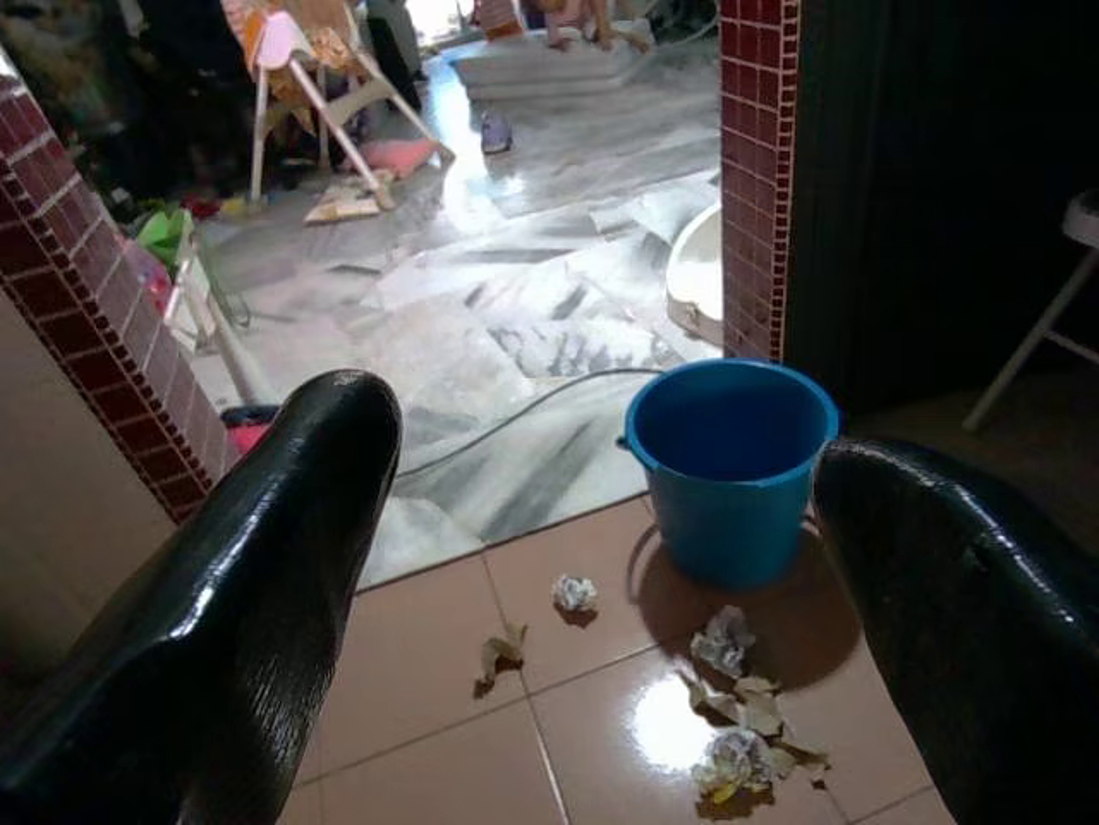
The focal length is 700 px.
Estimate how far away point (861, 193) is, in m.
0.99
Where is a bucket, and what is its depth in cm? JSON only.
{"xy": [758, 408], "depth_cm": 102.7}
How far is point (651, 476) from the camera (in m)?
0.94
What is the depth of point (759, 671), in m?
0.92
